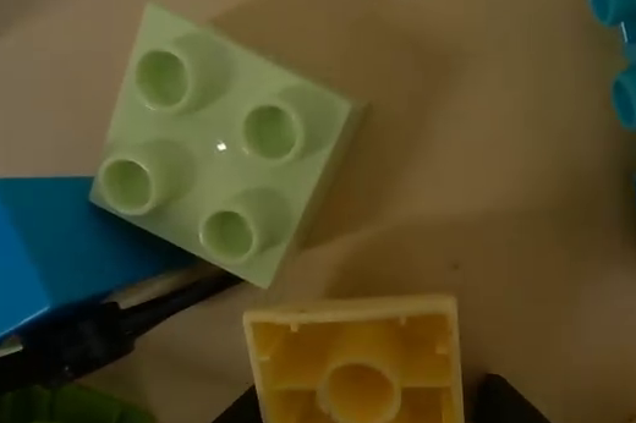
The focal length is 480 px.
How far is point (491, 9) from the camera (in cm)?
7.9
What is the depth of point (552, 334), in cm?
9.4
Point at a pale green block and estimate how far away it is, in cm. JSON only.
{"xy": [224, 142], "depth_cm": 6.8}
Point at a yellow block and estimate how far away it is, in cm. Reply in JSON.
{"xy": [365, 405], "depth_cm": 7.8}
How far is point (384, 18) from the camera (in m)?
0.081
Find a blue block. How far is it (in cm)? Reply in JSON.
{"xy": [66, 247], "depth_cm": 7.0}
